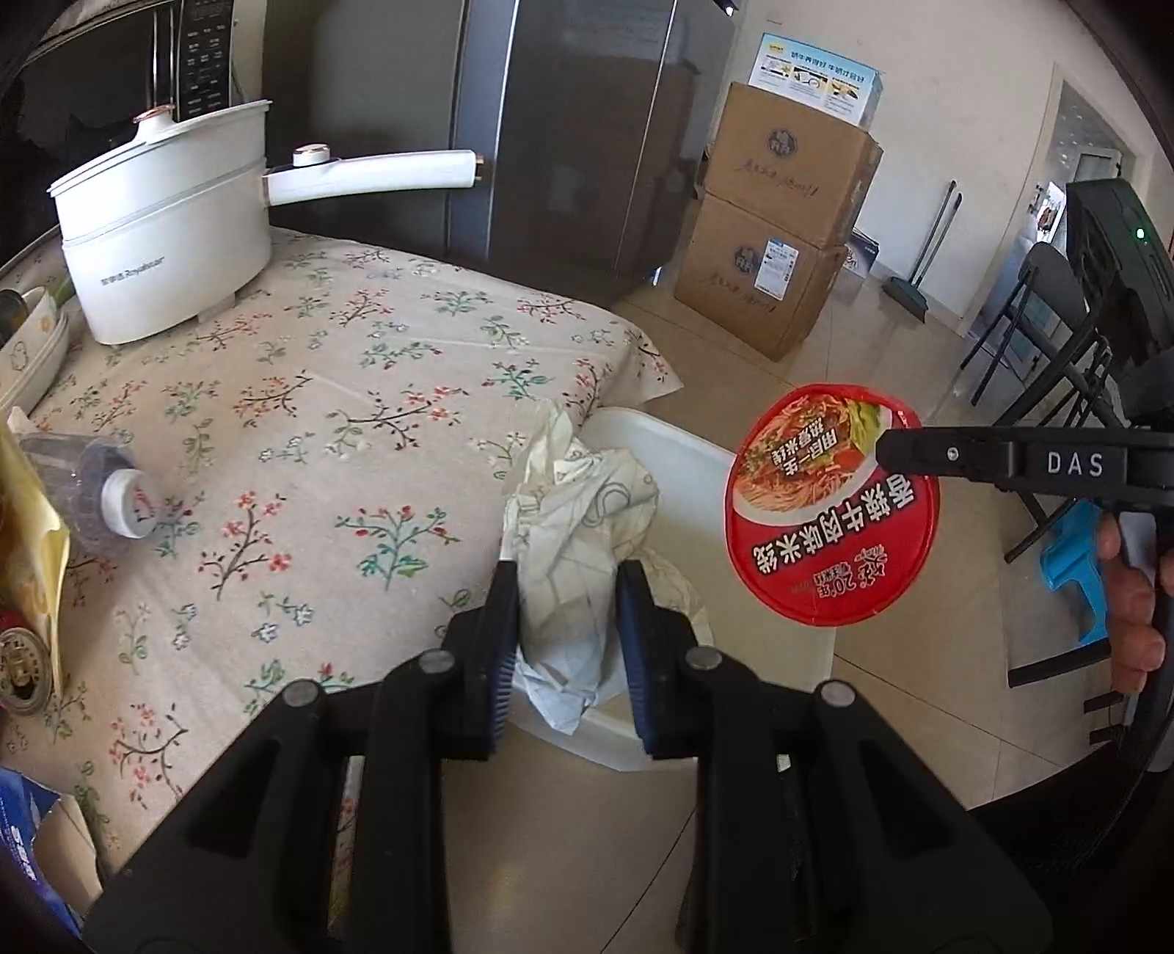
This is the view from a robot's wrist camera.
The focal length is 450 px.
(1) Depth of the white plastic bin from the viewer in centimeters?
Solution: around 35.0 cm
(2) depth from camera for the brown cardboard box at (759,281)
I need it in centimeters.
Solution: around 90.4 cm
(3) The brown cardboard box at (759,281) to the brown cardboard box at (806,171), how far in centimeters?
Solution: around 28.9 cm
